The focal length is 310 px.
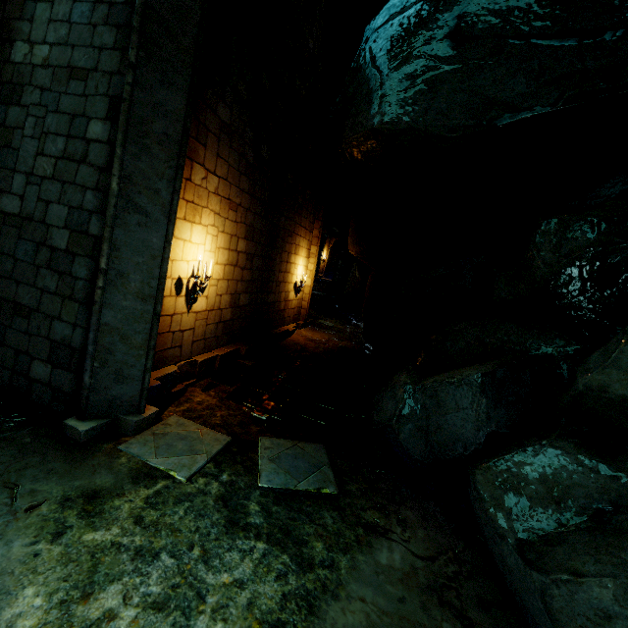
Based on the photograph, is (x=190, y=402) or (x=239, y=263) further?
(x=239, y=263)

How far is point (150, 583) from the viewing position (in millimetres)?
2674

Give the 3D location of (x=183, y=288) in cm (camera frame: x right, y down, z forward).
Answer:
(-242, -46, 579)

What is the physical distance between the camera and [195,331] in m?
6.45

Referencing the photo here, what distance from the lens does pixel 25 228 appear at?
4.83 metres

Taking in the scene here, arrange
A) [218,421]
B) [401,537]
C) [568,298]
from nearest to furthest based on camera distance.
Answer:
[401,537] < [568,298] < [218,421]

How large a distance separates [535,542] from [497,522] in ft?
1.25

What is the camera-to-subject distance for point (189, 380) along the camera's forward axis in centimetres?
643

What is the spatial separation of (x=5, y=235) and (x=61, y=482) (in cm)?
399

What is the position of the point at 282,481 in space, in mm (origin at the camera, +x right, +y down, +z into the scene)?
(-431, 2262, 4246)

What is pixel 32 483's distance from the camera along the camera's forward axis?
3.33 m

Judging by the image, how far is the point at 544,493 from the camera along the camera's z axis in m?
3.52

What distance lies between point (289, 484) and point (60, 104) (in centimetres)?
649

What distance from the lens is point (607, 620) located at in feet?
8.45

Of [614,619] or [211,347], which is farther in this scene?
[211,347]

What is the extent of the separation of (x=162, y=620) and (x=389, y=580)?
228 centimetres

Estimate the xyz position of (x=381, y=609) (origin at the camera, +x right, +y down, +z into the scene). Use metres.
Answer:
(0.66, 2.89, 3.07)

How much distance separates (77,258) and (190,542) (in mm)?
4073

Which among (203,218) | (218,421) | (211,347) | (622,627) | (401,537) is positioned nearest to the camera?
(622,627)

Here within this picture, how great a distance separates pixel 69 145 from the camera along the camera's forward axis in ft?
15.3

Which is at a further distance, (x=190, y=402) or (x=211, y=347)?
(x=211, y=347)

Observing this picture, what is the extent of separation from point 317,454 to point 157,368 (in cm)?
316

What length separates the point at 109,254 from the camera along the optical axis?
4105 mm
